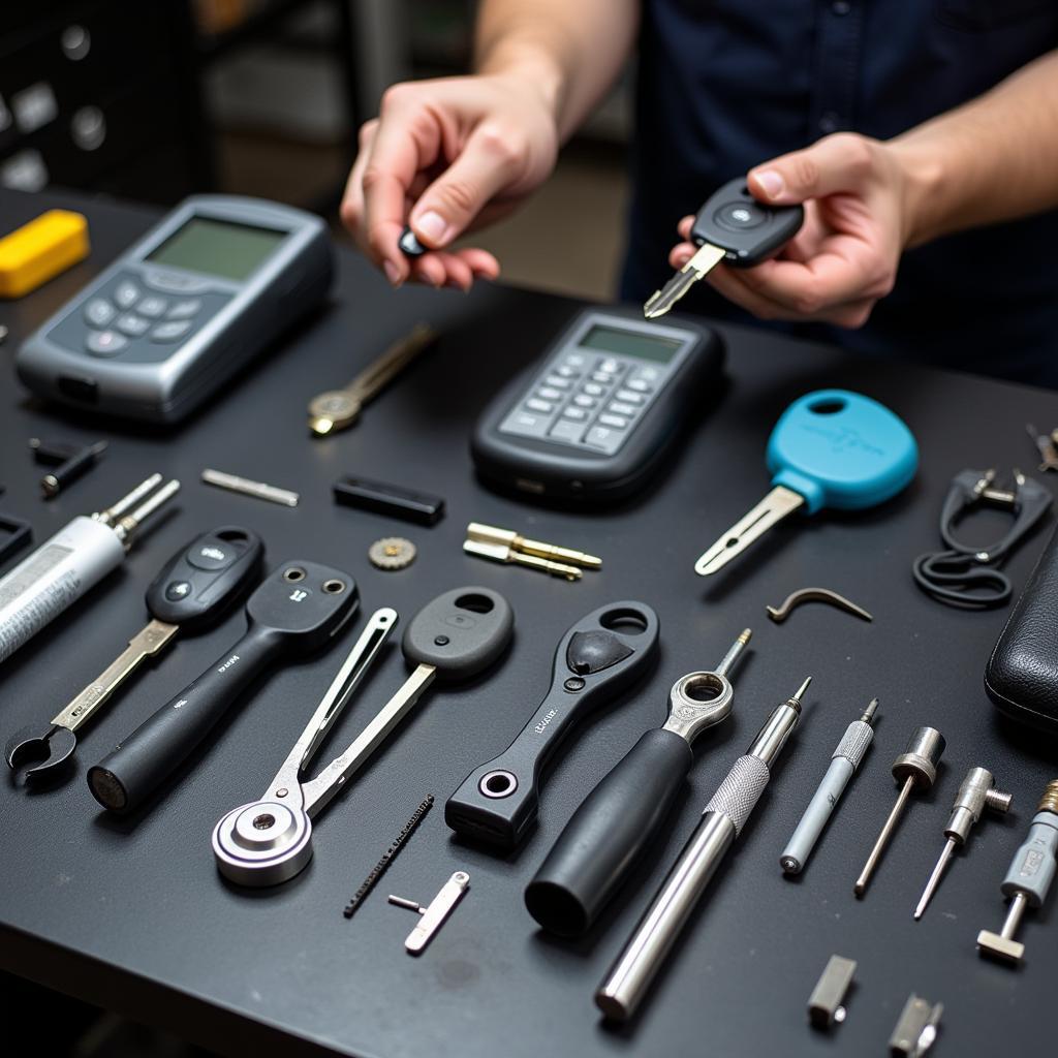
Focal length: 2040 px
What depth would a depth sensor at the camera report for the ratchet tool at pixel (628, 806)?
~71 cm.
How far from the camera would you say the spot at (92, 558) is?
~83 cm.
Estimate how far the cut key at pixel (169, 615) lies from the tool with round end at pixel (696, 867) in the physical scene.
~24 cm.
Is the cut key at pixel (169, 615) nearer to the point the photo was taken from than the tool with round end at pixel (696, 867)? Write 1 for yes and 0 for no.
0
